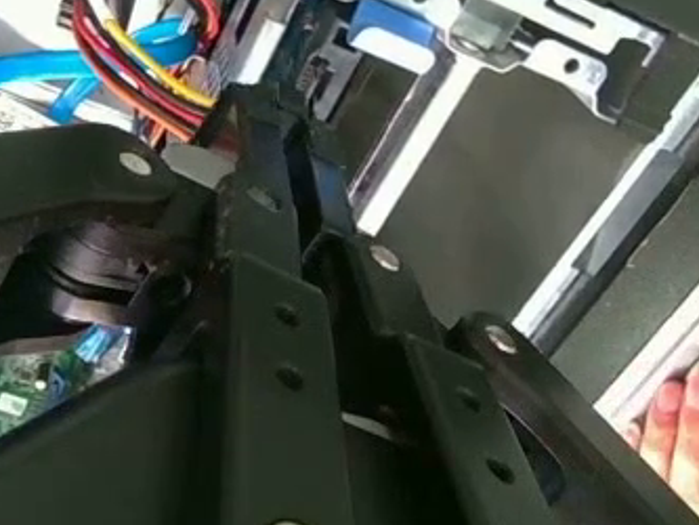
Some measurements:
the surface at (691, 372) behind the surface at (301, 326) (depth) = 360 millimeters
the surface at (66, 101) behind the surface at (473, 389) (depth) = 162 millimeters
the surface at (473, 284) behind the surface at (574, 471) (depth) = 139 millimeters
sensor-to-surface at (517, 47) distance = 174 millimeters
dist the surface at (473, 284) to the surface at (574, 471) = 141 millimeters
